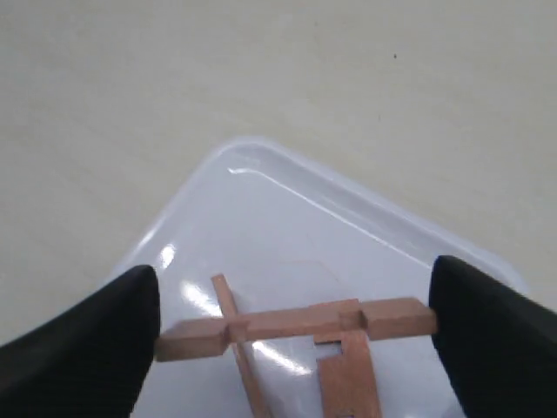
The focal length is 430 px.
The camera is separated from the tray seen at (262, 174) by 0.268 metres.
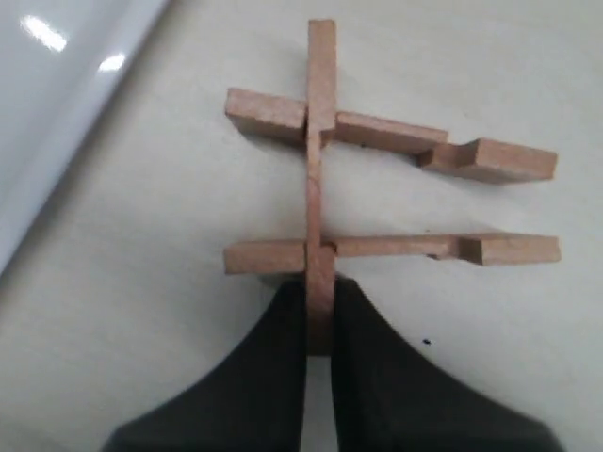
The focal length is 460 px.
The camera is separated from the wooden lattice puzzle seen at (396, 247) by 0.111 metres.
